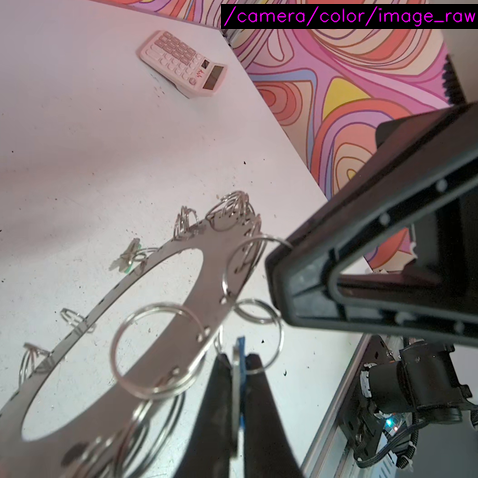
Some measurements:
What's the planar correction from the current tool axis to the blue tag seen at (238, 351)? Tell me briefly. 0.2 cm to the right and 0.6 cm up, roughly.
